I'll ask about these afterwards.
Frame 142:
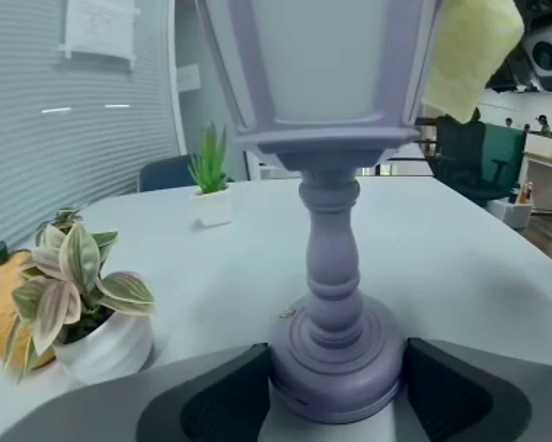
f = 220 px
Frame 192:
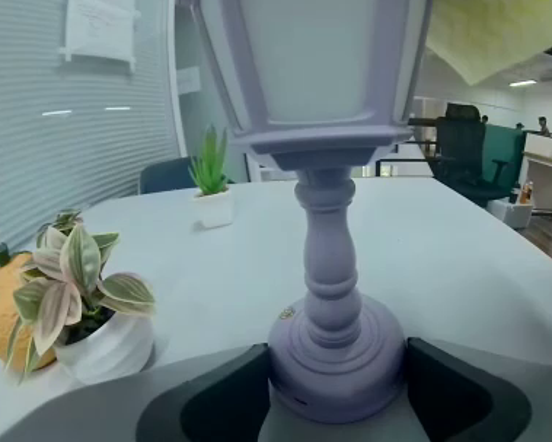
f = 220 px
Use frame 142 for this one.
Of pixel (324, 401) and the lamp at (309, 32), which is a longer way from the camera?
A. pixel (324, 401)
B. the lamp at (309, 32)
A

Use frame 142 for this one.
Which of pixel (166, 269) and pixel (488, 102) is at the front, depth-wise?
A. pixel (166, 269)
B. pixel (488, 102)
A

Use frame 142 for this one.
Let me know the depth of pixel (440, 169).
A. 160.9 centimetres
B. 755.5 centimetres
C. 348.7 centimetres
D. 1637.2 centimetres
A

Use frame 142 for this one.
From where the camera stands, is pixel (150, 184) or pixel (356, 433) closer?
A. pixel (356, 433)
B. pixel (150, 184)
A

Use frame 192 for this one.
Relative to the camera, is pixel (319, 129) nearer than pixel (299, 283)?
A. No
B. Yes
B

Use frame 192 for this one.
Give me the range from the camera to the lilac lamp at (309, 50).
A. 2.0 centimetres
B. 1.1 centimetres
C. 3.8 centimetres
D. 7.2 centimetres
C

